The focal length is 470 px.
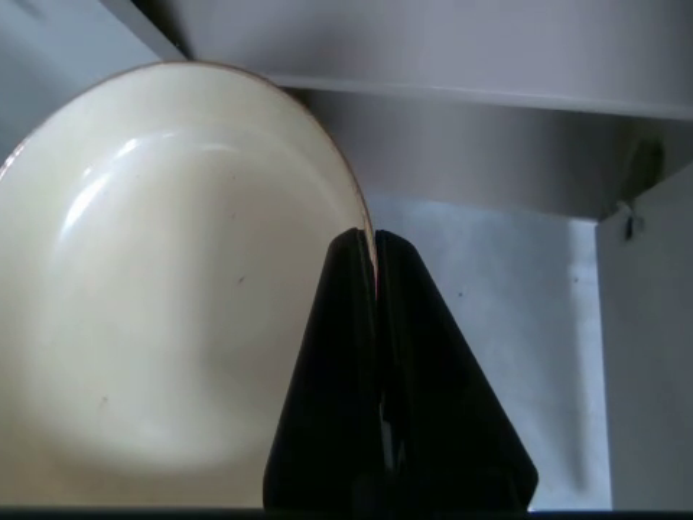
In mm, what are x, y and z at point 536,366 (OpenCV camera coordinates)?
(273, 152, 679)

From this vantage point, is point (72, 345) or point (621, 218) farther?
point (621, 218)

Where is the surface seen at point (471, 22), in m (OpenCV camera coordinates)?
(0.093, -0.178, 0.351)

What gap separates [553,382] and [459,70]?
0.50 meters

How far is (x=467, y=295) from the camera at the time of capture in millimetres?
704

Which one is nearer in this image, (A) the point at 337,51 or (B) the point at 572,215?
(A) the point at 337,51

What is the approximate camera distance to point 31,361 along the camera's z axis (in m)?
0.17

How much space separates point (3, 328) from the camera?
0.17m

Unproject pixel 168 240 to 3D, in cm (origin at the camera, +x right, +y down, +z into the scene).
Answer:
(-6.7, -0.7, 17.4)

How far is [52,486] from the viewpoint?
0.15m

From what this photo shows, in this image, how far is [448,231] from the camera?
2.341 ft

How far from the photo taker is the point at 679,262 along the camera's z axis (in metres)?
0.38

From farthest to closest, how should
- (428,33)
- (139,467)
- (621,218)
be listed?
(621,218), (428,33), (139,467)

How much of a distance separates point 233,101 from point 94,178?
0.07 meters

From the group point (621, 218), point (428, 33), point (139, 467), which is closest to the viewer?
point (139, 467)

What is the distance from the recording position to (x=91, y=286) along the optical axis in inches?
6.98

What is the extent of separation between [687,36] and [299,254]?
0.32 metres

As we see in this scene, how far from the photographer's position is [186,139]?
16.9 cm

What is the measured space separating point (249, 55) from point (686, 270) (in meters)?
0.39

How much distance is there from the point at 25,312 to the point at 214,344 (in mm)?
73

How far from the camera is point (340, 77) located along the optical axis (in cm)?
37.2

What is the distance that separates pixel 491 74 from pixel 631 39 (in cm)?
9.3

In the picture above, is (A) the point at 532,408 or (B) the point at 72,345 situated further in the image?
(A) the point at 532,408
